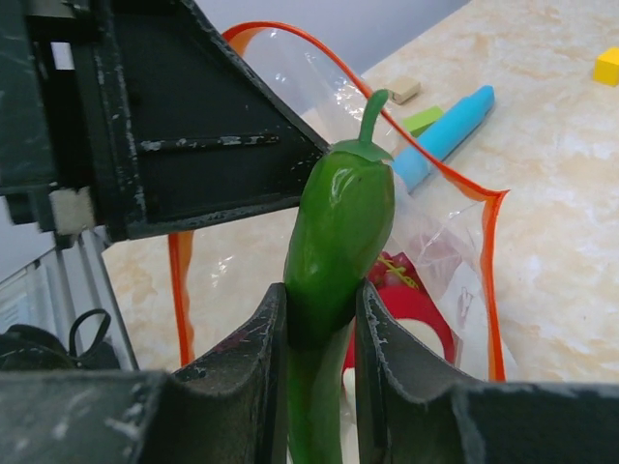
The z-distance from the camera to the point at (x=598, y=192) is 336 millimeters.
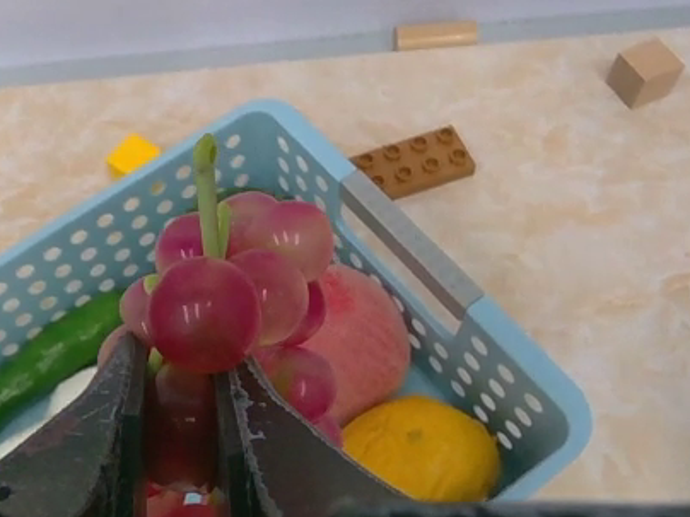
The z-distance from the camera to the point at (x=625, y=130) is 461 millimeters.
